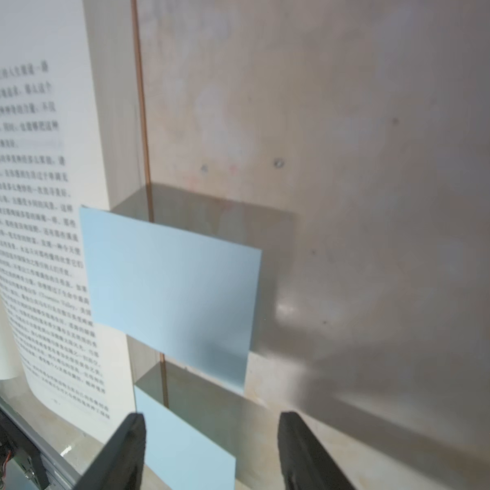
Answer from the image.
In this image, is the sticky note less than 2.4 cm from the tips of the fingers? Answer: No.
